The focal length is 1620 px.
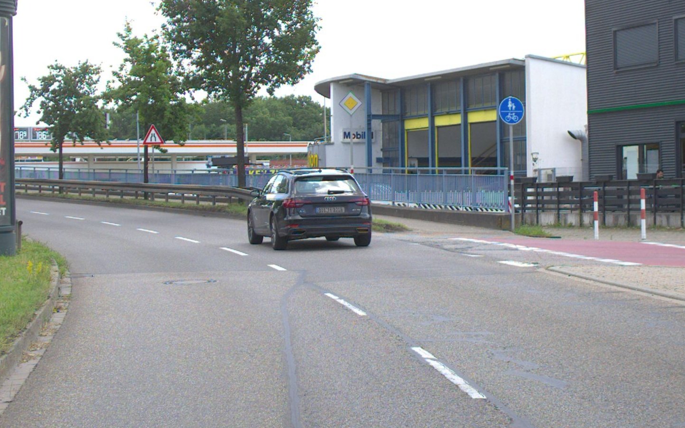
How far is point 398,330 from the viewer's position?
1550 centimetres

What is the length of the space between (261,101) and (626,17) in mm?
11338

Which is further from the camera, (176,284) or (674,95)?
(674,95)

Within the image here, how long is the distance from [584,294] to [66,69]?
181 feet

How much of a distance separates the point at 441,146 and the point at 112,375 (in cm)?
6392

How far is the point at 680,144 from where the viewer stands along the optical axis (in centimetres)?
4684

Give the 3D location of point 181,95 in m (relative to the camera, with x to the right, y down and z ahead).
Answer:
(-5.97, -4.37, 59.98)

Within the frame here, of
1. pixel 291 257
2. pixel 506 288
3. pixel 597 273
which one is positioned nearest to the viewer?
pixel 506 288

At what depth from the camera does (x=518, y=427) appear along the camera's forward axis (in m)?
9.71

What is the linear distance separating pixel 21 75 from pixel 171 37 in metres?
24.1

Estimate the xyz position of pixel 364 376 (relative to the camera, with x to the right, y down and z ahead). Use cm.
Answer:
(16, 121, 1227)

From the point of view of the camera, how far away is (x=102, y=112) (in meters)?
72.1

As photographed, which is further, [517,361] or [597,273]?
[597,273]

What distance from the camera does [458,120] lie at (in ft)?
231

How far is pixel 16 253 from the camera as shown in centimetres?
2645

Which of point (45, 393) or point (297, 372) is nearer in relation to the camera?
point (45, 393)

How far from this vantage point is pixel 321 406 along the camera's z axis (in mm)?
10738

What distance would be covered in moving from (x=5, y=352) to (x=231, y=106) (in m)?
39.2

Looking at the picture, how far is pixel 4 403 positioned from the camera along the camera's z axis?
1085 centimetres

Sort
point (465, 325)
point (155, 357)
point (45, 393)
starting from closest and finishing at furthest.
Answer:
1. point (45, 393)
2. point (155, 357)
3. point (465, 325)

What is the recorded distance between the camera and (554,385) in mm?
11524

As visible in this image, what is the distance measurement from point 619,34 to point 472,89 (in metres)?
19.8

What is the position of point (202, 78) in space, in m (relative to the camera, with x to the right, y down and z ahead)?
(-4.44, -4.29, 51.55)
